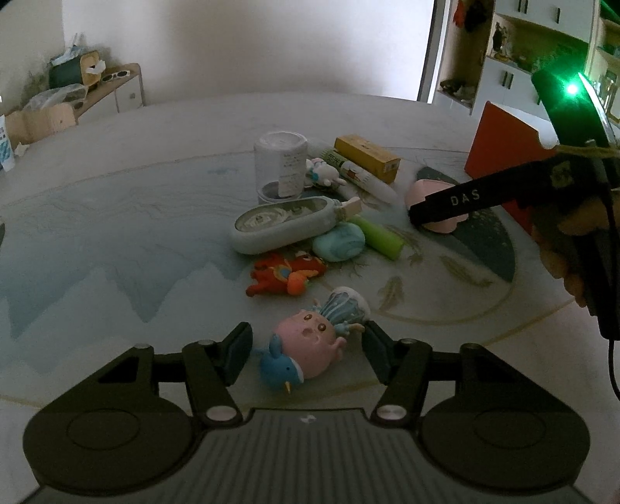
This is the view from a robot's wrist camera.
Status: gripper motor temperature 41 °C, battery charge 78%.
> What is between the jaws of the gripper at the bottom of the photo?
a pink and blue toy figure
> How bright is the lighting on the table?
dim, rather dark
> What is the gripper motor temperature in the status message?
41 °C
> Which is closest to the camera between the point at <381, 246> and the point at <456, 84>? Tell me briefly.
The point at <381, 246>.
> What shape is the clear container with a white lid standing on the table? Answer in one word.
cylindrical
